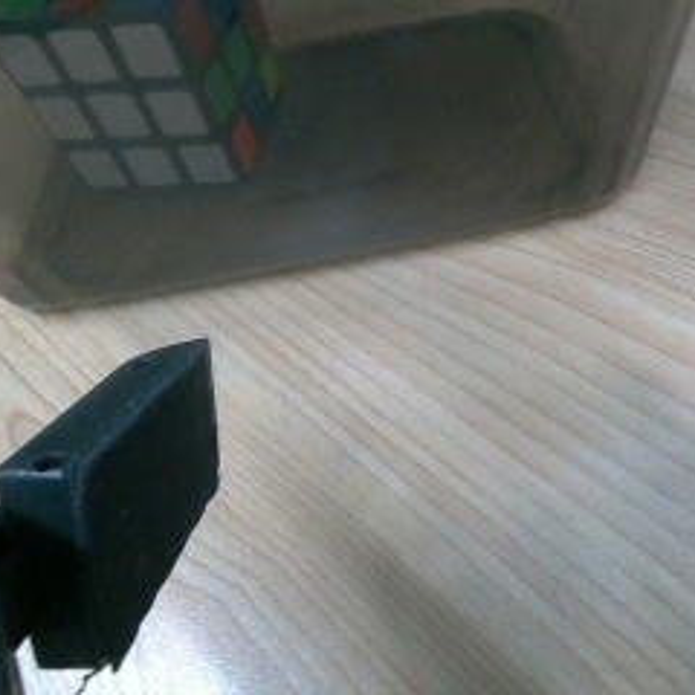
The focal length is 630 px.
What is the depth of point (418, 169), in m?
0.15
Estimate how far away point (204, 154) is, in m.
0.14
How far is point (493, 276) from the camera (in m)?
0.17
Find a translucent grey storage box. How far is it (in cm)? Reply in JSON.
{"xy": [125, 149], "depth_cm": 13.7}
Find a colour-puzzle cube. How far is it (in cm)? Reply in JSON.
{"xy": [143, 76], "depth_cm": 12.4}
